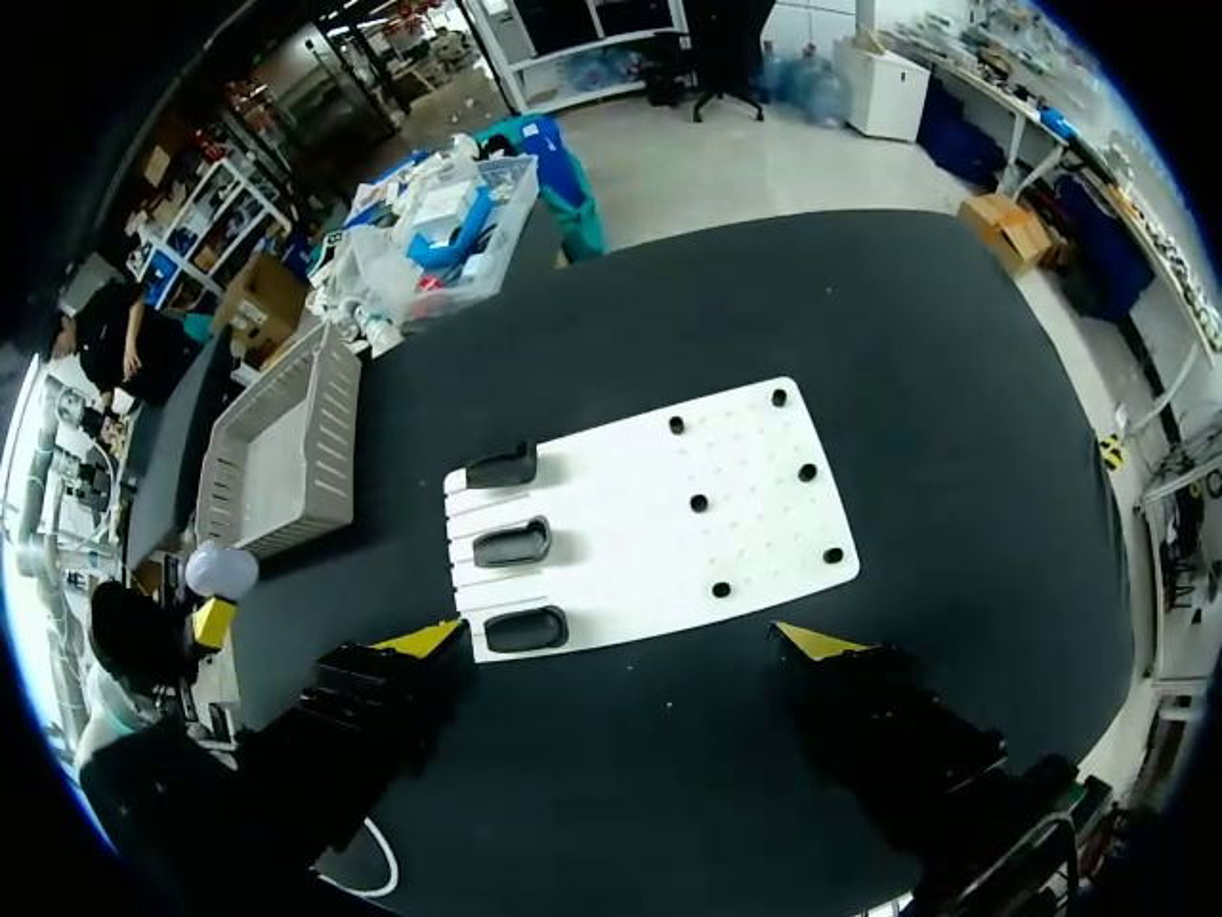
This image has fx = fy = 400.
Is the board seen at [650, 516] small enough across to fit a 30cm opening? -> Yes.
